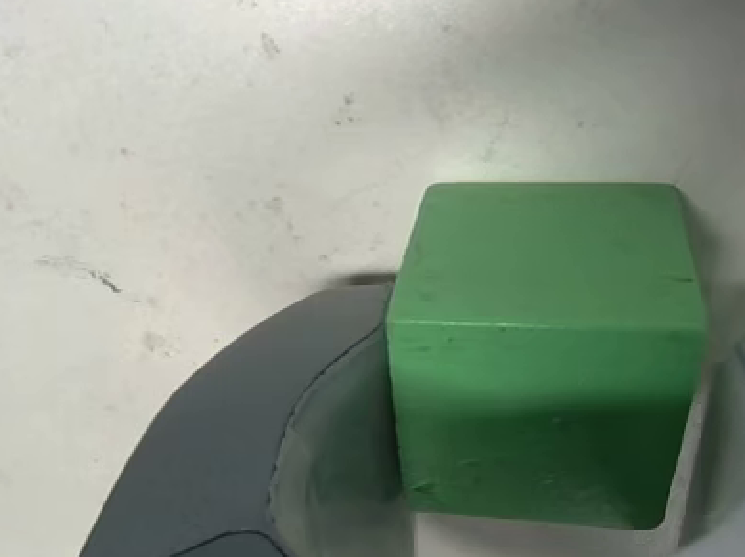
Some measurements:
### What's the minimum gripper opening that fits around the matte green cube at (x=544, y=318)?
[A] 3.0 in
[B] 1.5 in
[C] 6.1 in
[B] 1.5 in

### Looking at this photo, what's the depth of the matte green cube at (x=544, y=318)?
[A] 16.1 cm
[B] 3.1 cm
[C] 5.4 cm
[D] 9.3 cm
[D] 9.3 cm

